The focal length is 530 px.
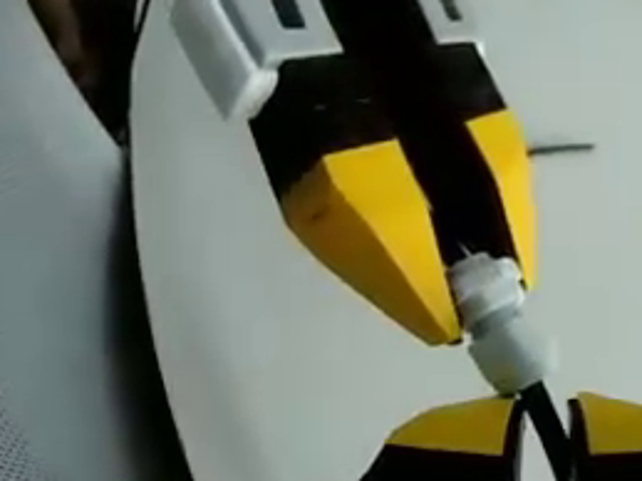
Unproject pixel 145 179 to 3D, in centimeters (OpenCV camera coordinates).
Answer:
(-12.5, -3.5, 35.1)

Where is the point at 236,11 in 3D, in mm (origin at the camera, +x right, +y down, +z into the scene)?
(-20, -46, 103)

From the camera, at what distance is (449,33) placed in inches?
5.17

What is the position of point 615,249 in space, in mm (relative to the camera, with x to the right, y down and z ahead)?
(229, 12, 367)

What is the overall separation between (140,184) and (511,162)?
28.4 centimetres

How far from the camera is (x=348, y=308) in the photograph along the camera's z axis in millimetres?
319

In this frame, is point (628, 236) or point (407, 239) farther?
point (628, 236)

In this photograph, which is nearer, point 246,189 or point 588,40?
point 246,189

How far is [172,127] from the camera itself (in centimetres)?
38.1

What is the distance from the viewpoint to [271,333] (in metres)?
0.304

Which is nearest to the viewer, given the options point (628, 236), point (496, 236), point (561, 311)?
point (496, 236)

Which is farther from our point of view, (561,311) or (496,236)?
(561,311)

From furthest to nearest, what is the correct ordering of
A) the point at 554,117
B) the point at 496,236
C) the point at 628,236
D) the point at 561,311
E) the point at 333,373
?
the point at 554,117, the point at 628,236, the point at 561,311, the point at 333,373, the point at 496,236

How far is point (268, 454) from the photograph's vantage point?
264 mm

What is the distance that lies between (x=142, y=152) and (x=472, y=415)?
325mm

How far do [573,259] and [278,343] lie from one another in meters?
0.224

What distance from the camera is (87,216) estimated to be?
1.065ft

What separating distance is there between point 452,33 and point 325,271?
21.6cm

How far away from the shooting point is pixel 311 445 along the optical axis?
10.60 inches

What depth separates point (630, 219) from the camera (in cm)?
38.9

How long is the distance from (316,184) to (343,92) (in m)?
0.021

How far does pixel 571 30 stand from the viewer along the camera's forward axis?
1.859 ft

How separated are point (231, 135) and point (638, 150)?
387mm
